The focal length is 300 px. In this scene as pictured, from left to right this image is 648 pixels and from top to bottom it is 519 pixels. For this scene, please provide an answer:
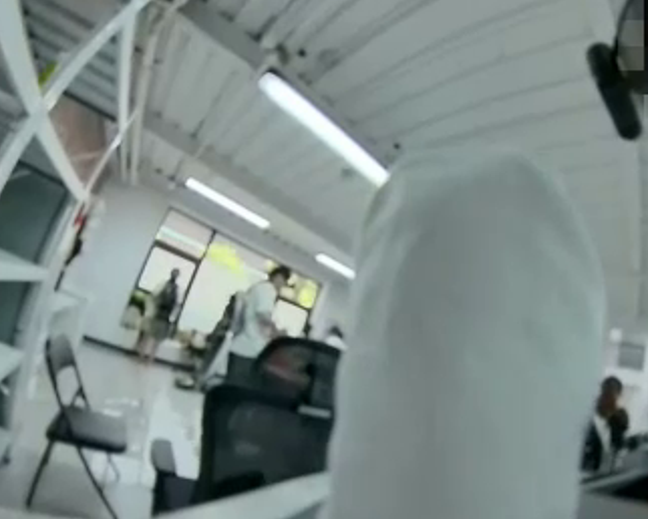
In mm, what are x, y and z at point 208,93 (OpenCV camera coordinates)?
(-1112, -1533, 2779)

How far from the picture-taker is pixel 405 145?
2438 millimetres

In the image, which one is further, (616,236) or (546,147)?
(616,236)

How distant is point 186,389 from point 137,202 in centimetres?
303.9

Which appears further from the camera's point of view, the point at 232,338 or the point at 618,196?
the point at 232,338

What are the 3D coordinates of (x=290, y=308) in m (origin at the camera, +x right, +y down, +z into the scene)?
(-0.486, 0.694, 4.392)

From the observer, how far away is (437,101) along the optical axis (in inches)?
74.47

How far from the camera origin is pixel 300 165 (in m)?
3.38

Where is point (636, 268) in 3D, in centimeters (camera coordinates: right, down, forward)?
(286.8, -4.9, 188.9)

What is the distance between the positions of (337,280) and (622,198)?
3.71m

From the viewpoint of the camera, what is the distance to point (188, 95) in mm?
2900

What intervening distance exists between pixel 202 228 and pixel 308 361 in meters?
4.81

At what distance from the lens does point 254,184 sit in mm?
3988

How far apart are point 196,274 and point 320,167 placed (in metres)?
2.87

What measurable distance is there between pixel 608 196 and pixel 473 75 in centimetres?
141.6

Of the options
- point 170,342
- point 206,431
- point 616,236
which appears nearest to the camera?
point 206,431

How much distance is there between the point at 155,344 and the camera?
4.46 meters

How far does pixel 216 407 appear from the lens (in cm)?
69.2

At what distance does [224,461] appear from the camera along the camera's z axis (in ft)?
2.34

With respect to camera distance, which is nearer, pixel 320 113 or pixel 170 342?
pixel 320 113

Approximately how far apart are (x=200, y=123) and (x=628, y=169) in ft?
12.58

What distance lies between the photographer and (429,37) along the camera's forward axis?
151.3 cm

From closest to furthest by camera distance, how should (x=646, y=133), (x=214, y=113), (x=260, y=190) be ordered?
(x=646, y=133)
(x=214, y=113)
(x=260, y=190)
